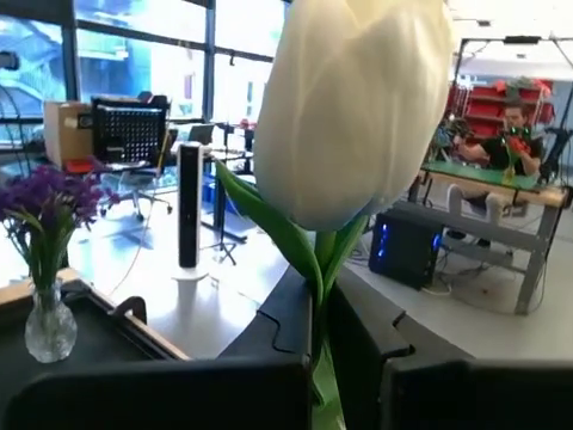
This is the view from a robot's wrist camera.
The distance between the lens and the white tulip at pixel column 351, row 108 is 3.1 inches.
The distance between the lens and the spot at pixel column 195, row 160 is 103.8 inches.
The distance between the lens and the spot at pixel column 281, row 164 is 3.3 inches.
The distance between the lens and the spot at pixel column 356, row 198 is 3.3 inches.
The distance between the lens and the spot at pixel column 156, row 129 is 99.3 inches.
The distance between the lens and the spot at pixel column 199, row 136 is 128.1 inches.
